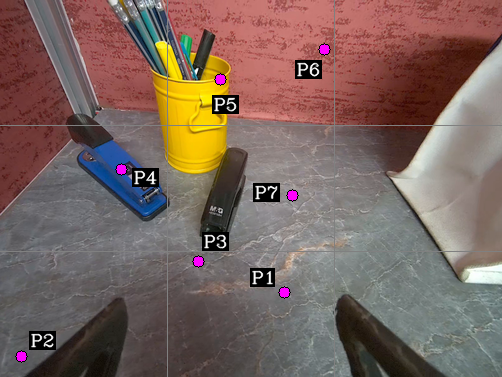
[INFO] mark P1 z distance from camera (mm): 197
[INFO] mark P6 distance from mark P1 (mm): 364
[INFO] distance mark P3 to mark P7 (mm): 143
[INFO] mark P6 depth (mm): 367
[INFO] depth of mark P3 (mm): 204
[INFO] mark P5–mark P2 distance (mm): 269
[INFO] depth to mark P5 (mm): 220
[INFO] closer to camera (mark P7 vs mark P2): mark P2
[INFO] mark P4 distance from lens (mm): 213
